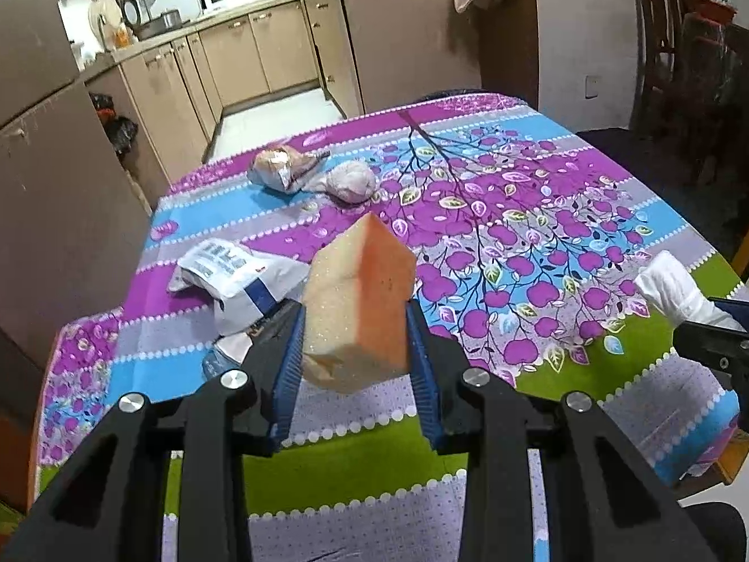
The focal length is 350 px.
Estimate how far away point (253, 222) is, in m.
0.370
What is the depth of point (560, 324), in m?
0.209
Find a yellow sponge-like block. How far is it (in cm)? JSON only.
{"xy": [364, 276], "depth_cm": 10.4}
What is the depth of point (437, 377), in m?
0.078
